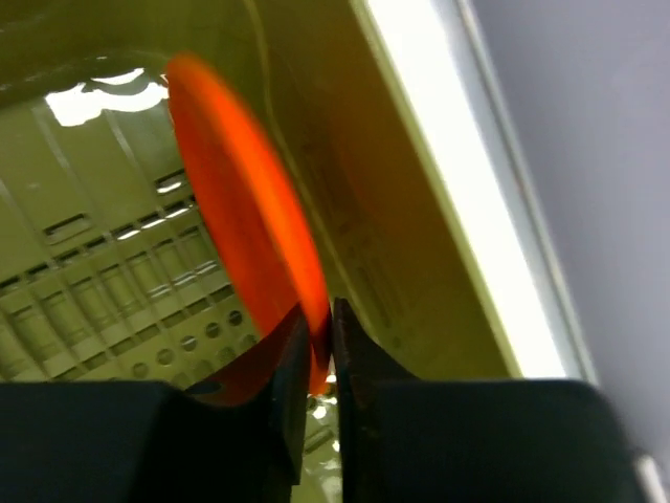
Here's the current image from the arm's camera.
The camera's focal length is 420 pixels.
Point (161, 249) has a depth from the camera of 0.25 m.
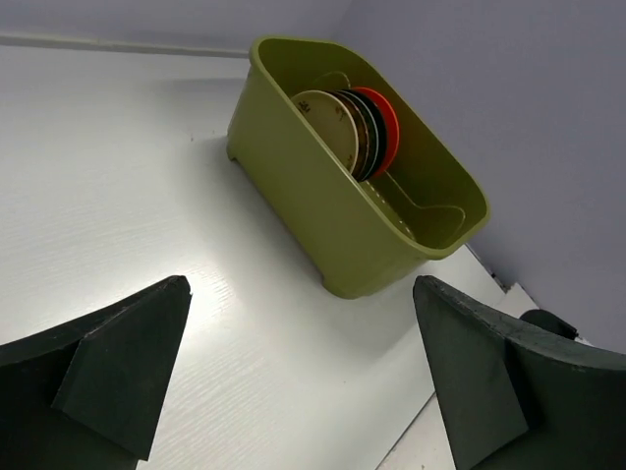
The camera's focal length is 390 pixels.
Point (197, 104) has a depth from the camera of 0.62 m.
